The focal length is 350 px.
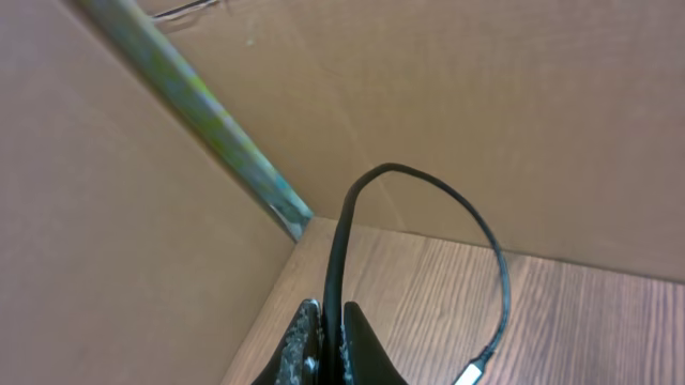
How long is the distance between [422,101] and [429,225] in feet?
0.850

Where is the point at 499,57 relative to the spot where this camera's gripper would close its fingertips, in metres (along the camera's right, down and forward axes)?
(0.126, -0.140, 0.177)

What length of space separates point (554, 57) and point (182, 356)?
604mm

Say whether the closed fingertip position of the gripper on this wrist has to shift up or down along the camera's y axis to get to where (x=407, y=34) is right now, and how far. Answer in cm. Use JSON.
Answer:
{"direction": "up", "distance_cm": 16.6}

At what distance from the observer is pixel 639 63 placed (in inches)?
9.17

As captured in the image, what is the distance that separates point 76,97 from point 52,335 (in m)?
0.276

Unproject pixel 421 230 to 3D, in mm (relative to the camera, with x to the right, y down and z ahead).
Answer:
(136, 66, 579)

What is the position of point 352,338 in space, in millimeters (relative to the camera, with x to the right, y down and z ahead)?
(3, 30, 71)

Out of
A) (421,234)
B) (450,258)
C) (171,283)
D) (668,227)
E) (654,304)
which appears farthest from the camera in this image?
(421,234)

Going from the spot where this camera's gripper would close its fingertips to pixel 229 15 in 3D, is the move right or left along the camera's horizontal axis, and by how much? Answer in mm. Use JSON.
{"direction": "left", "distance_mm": 115}

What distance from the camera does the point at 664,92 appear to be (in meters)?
0.241

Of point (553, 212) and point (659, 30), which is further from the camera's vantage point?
point (553, 212)

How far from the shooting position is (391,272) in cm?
58.0

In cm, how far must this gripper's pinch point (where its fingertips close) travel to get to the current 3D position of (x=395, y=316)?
47.2

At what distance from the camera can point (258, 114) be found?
0.505 m

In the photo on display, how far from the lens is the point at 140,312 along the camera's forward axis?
476 mm

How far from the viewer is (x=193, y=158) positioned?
52.2cm

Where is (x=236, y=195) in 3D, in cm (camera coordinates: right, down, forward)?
(-17.6, 0.7, 59.3)

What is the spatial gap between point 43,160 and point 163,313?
257mm

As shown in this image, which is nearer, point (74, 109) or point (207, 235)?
point (74, 109)

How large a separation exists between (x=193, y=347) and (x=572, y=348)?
531 mm

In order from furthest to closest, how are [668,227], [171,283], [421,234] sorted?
1. [421,234]
2. [171,283]
3. [668,227]

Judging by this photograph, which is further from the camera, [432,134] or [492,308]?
[492,308]

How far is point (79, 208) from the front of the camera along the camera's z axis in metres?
0.406

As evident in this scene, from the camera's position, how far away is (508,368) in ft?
1.401

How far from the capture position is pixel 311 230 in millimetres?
719
